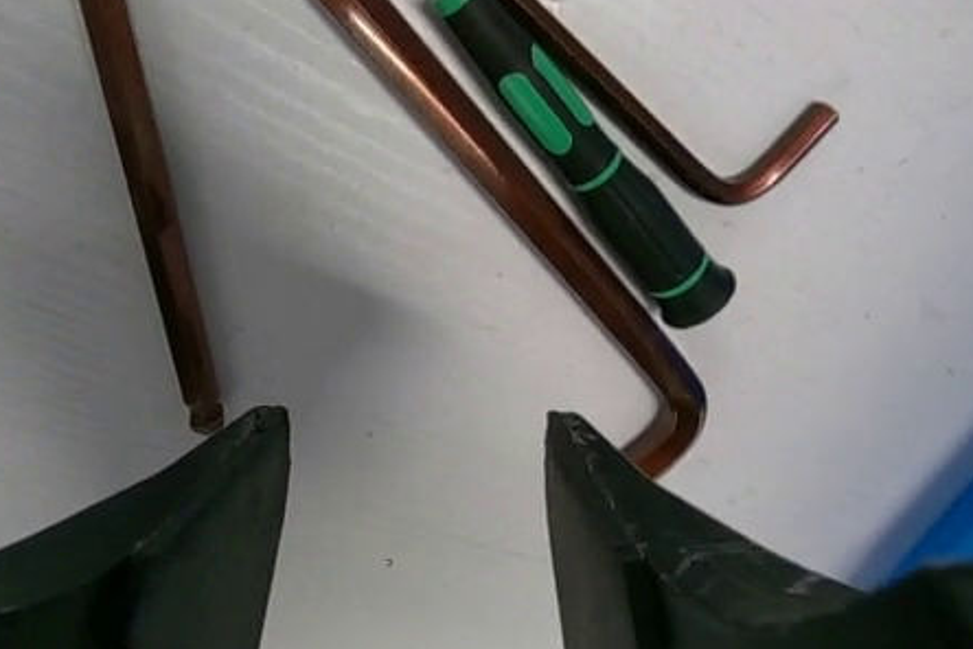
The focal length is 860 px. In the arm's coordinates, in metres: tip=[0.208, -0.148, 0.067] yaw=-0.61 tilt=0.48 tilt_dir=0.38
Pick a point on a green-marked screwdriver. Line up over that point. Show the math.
Green-marked screwdriver: at (638, 224)
Where the gripper would land: (355, 293)
Gap right in the picture ≈ 0.060 m
Gap up in the picture ≈ 0.017 m
Picture right, in the arm's axes = (cos(yaw), sin(yaw)) = (cos(-0.61), sin(-0.61)) = (0.820, -0.573)
Picture up, in the arm's axes = (-sin(yaw), cos(yaw)) = (0.573, 0.820)
Move = gap right × picture right + gap up × picture up = 0.060 × (0.820, -0.573) + 0.017 × (0.573, 0.820) = (0.059, -0.020) m
Goal = tip + move = (0.208, -0.148) + (0.059, -0.020) = (0.267, -0.168) m
Length of the move = √(0.059² + (-0.020)²) = 0.062 m
Already lined up (within 0.02 m)? 0.062 ≥ 0.02, so no
